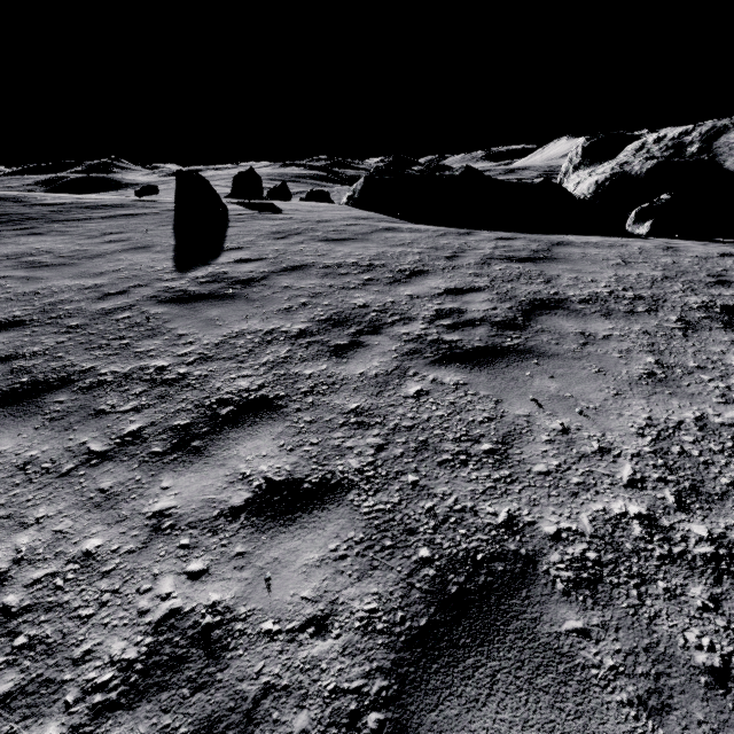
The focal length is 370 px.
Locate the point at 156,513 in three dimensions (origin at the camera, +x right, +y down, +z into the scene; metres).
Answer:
(-1.27, 0.88, 2.22)

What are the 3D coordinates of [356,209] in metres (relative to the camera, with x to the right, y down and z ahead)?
(-0.46, -6.62, 15.41)

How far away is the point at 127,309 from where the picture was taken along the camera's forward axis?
511 cm

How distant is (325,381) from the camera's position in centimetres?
343

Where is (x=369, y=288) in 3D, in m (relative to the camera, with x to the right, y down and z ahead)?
(0.04, -1.20, 5.60)

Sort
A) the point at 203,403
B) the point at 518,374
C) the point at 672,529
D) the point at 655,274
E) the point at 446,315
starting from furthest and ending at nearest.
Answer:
the point at 655,274
the point at 446,315
the point at 518,374
the point at 203,403
the point at 672,529

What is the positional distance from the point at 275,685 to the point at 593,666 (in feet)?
4.27

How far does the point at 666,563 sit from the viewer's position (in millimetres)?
1865

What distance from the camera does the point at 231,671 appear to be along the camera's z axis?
5.03 feet

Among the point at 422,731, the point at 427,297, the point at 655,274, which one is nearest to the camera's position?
the point at 422,731

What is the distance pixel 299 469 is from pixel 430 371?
5.34 feet

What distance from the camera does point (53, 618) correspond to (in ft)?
5.67

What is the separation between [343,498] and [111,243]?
922 cm

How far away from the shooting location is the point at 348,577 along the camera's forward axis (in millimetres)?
1854

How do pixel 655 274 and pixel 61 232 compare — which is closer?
pixel 655 274

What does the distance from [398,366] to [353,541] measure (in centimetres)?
191

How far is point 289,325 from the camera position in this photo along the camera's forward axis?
4.55 metres

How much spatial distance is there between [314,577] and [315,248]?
23.0ft

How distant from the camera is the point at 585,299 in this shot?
4980 mm

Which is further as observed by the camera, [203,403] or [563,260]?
[563,260]

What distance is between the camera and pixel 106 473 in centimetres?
251

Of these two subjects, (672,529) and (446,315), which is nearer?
(672,529)

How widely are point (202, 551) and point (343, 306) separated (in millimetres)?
3572
